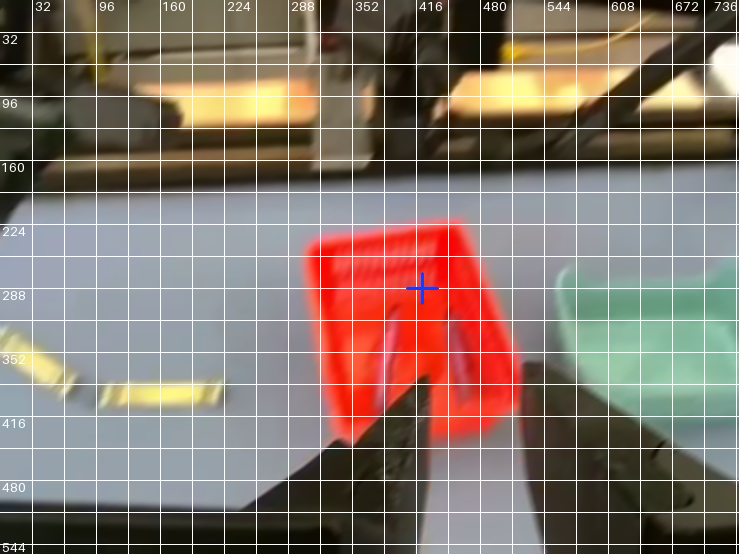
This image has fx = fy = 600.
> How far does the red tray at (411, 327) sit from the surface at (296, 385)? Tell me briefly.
Estimated: 92 millimetres.
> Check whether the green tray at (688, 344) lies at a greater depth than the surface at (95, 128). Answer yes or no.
Yes.
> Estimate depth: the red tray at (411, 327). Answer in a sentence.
It's roughly 435 millimetres from the lens.
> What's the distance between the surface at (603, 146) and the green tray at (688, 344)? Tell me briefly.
Estimated: 224 millimetres.
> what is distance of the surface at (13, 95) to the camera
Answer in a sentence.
That's 255 millimetres.
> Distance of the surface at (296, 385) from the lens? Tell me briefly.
Approximately 405 millimetres.
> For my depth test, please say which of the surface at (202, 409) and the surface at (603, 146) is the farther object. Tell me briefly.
Probably the surface at (603, 146).
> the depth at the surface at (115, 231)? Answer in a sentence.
I'd say 507 millimetres.
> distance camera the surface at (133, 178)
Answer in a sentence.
Its depth is about 539 millimetres.
